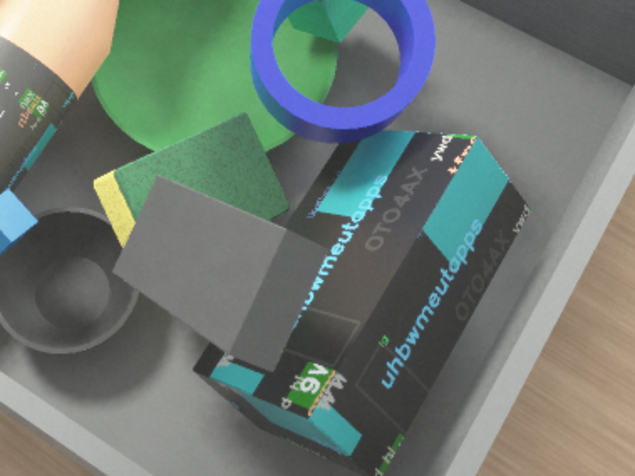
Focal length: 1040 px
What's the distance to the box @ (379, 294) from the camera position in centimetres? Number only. 52
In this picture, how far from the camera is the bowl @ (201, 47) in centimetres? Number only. 68
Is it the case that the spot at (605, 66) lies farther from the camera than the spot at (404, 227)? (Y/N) Y
